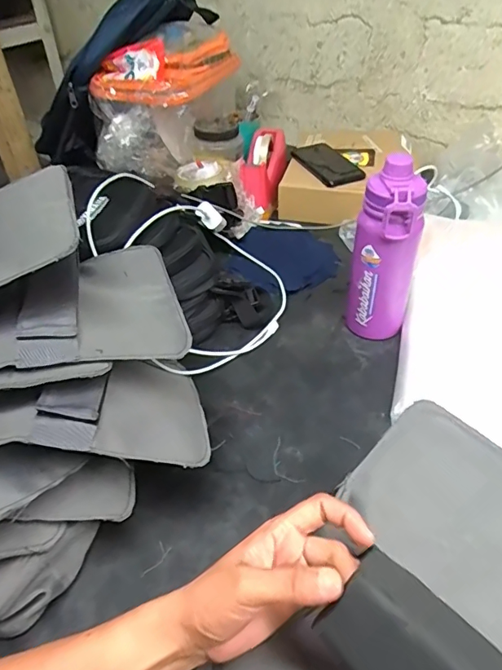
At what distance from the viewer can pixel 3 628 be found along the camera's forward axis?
396 mm

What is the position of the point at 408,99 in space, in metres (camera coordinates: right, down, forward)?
(0.338, -0.504, 1.034)

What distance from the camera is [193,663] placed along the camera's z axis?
0.994ft

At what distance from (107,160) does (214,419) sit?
0.574m

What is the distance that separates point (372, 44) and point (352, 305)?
0.690 metres

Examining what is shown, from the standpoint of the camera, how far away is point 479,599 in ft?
1.046

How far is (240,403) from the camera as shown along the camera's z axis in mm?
589

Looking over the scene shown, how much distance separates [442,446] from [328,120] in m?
1.010

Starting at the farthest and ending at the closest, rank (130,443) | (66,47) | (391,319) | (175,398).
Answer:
(66,47), (391,319), (175,398), (130,443)

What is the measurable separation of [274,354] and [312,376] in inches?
2.66

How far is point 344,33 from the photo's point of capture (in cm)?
103.3

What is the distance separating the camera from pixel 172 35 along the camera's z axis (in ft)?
3.003

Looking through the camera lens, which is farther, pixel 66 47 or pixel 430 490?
pixel 66 47

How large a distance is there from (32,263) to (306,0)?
3.158 ft

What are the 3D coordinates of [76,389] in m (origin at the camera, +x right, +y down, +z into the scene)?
(-0.157, 0.049, 0.433)

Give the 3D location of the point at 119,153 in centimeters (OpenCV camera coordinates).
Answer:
(-24.4, -33.6, 89.4)

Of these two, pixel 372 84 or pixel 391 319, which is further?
pixel 372 84

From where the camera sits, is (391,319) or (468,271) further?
(468,271)

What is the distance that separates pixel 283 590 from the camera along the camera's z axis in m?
0.272

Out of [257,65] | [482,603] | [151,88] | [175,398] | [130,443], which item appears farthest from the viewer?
[257,65]

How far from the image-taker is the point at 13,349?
42.3 centimetres

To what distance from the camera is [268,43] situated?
114.9 centimetres

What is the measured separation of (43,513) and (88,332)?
0.161 metres
